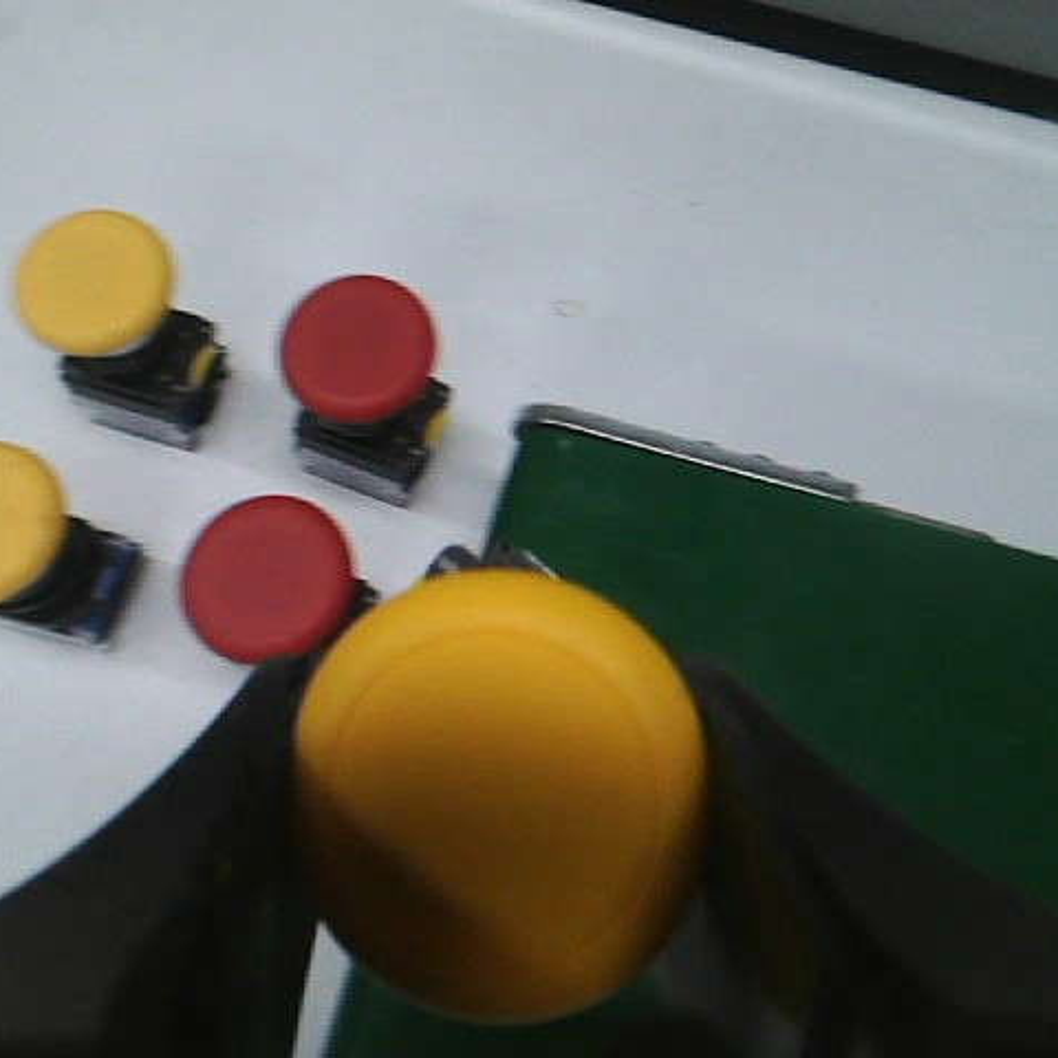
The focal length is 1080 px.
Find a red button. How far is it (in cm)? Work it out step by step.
Pixel: (358, 340)
Endpoints: (283, 349), (435, 349)
Apparent size = 435 - 283 = 152 px
Real size ≈ 3.6 cm
Distance from the camera = focal length × real size / apparent size = 1080 × 3.6 / 152 = 25.6 cm
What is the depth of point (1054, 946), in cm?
6.7
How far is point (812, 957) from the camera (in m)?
0.078
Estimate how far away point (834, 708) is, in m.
0.236
